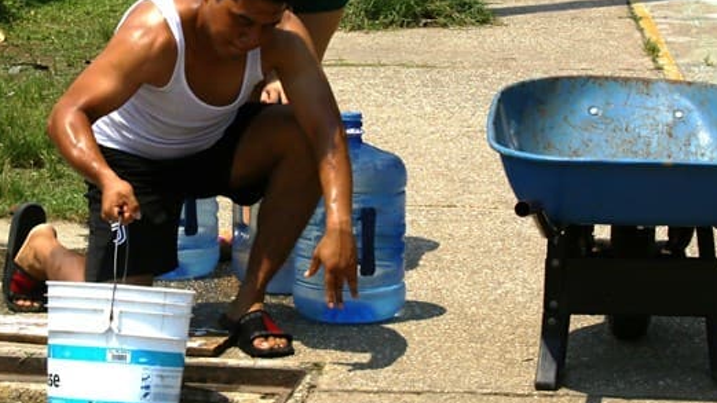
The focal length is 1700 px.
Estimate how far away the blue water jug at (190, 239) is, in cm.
599.2
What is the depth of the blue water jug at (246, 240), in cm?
592.2
